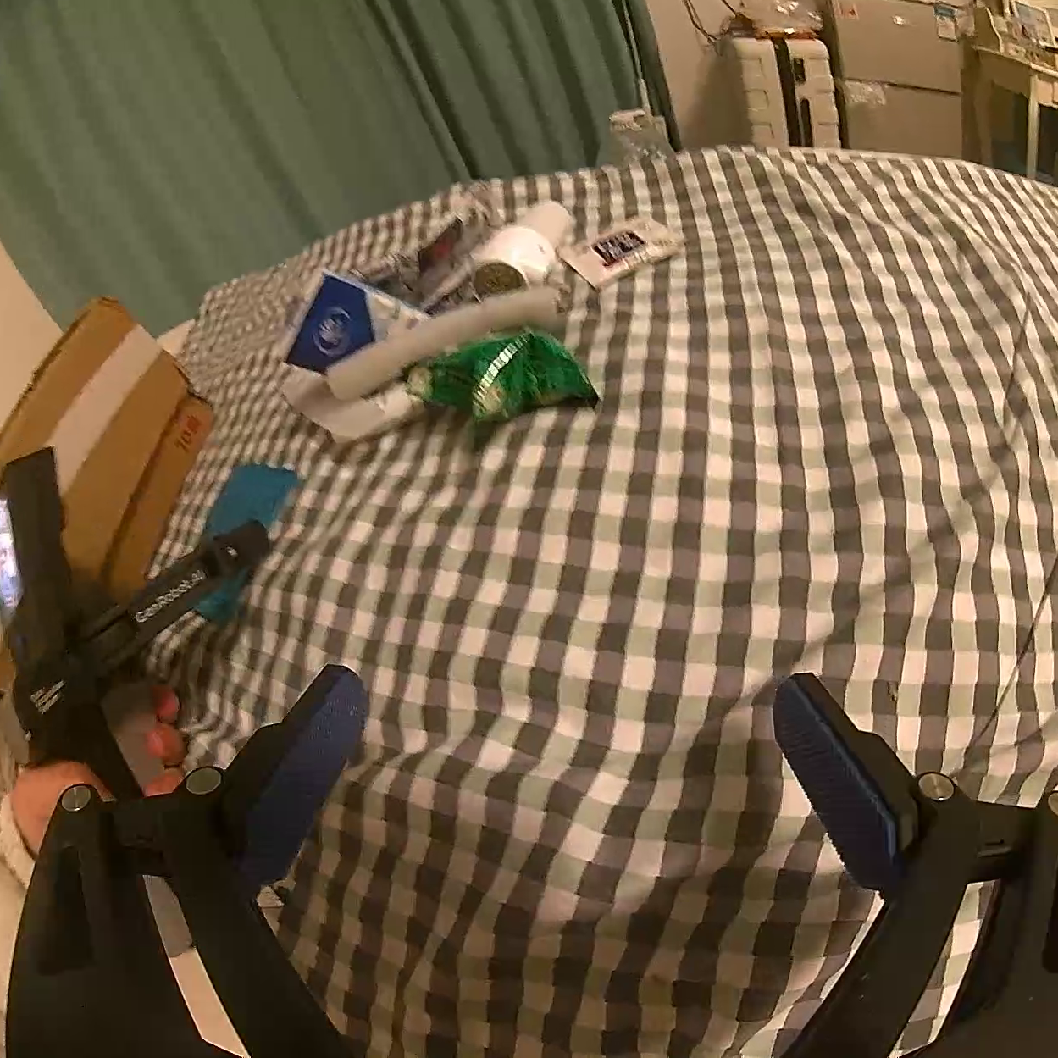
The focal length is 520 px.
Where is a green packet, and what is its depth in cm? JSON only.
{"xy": [507, 375], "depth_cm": 20.5}
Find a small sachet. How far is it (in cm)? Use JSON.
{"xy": [619, 249], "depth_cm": 27.9}
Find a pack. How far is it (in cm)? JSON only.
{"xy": [255, 499], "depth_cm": 26.3}
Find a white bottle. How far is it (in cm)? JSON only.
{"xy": [517, 253], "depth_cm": 25.2}
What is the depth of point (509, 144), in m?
1.638
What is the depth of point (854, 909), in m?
0.093
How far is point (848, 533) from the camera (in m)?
0.157
